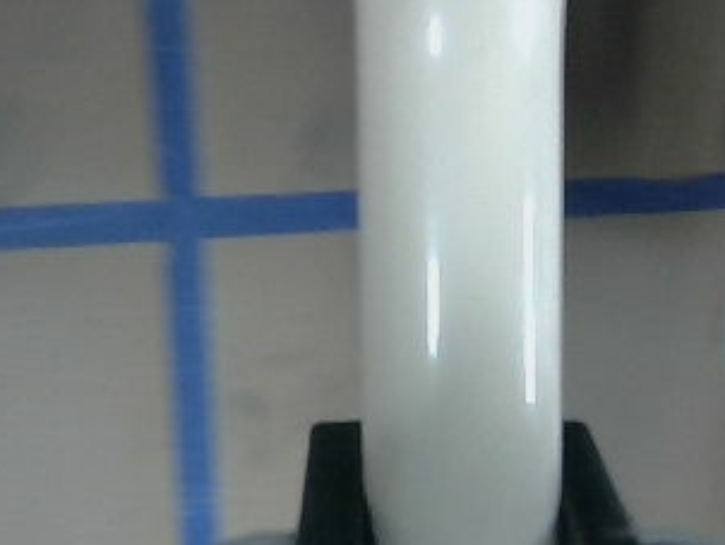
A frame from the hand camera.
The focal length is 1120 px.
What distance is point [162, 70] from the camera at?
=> That's 10 inches.
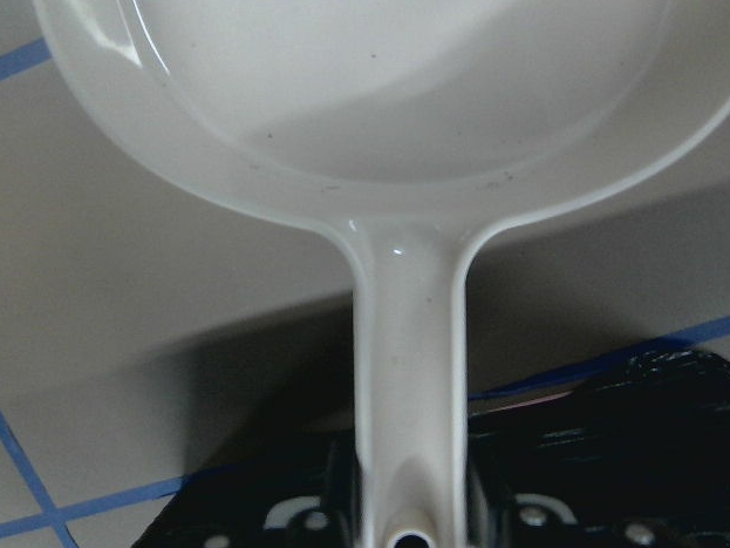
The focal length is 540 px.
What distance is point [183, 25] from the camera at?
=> That's 8 inches.
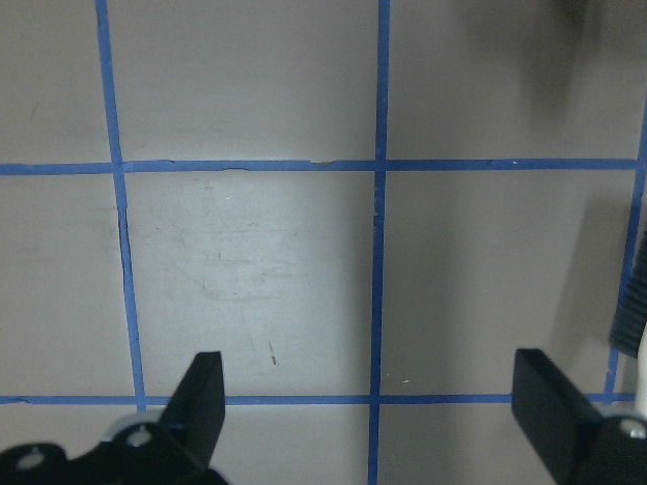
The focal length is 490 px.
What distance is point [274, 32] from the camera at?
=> That's 16 inches.
